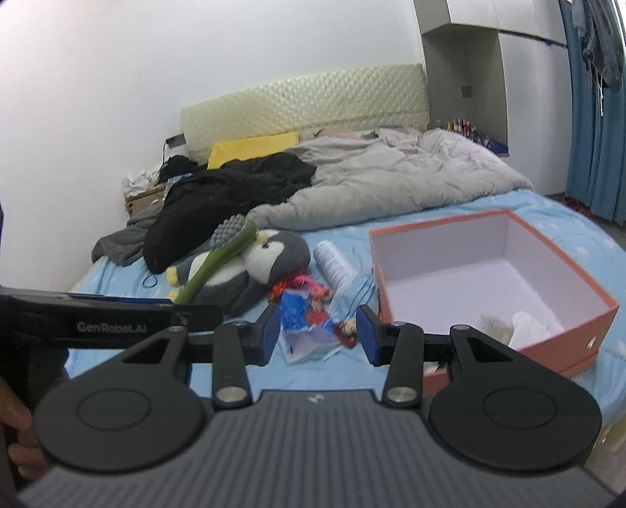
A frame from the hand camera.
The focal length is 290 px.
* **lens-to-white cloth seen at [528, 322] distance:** 1.2 feet
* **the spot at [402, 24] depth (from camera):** 5.4 feet
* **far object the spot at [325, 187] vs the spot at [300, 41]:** the spot at [300, 41]
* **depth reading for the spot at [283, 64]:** 6.0 feet
